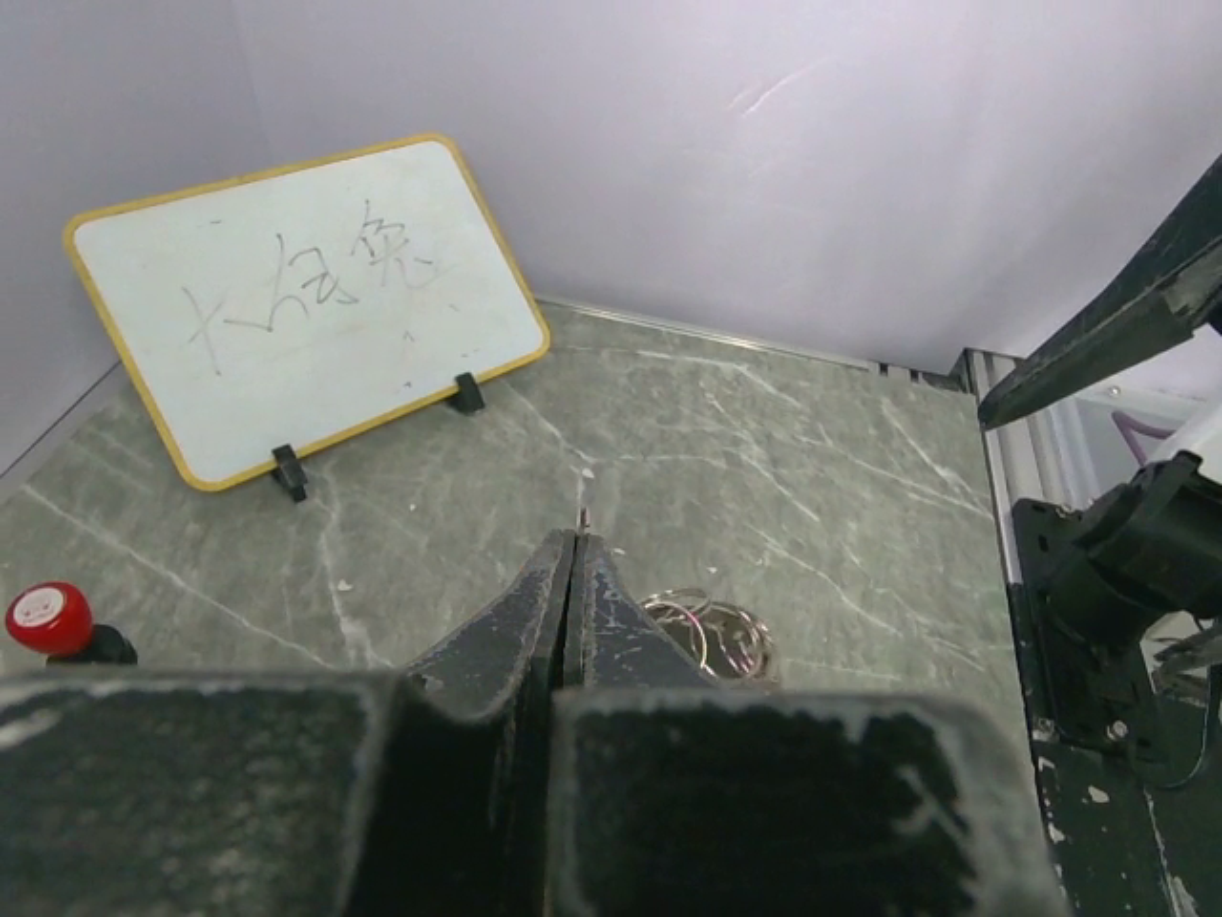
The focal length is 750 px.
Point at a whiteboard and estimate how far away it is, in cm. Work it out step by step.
Location: (306, 308)
Edges: (124, 364), (489, 213)
Size in the image = sqrt((489 - 124)**2 + (364 - 213)**2) = 395 px
True size ~ 30.0 cm
Depth = focal length * true size / size in the image = 750 * 30.0 / 395 = 57.0 cm
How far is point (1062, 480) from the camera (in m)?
0.62
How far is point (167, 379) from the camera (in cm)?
50.9
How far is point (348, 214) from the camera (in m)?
0.59
